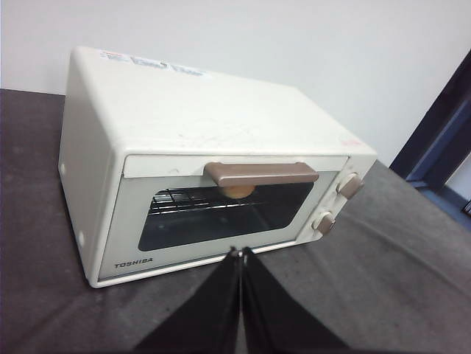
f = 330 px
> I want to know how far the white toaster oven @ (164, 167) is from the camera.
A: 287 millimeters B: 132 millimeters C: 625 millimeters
A
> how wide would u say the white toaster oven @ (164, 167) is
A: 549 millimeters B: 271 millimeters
B
